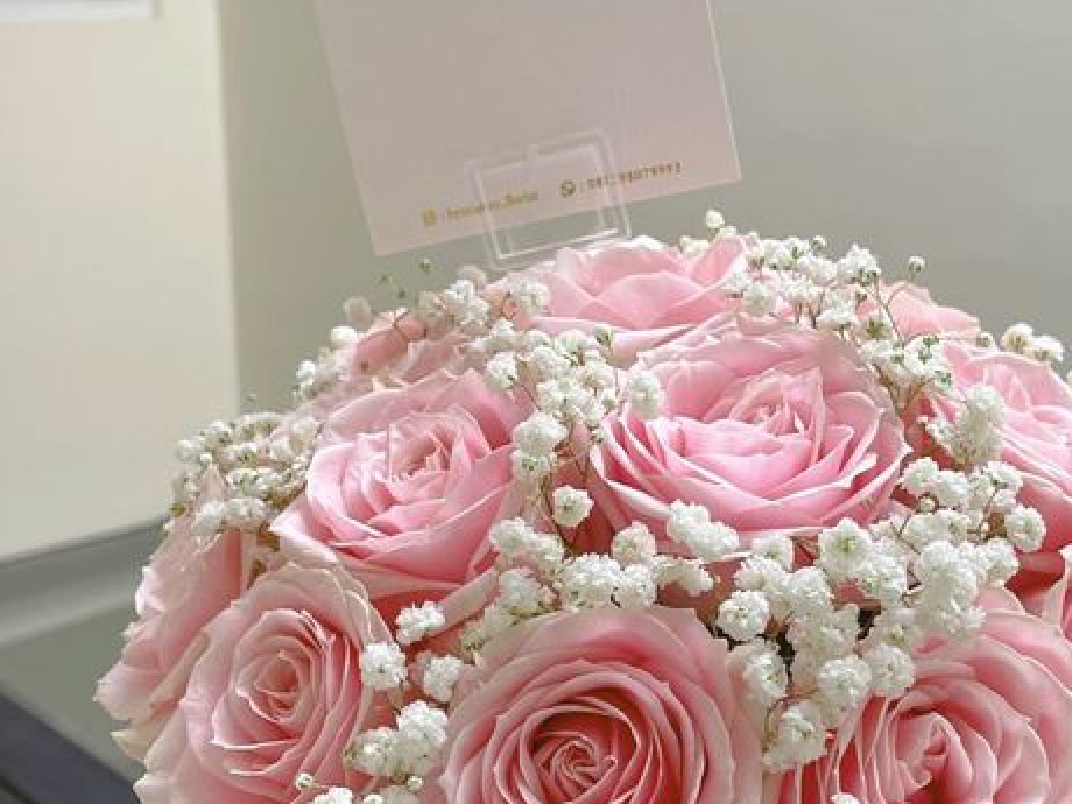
- Find the true width of the card holder stick seen at <544, 187>. (in cm) Round it.
- 4 centimetres.
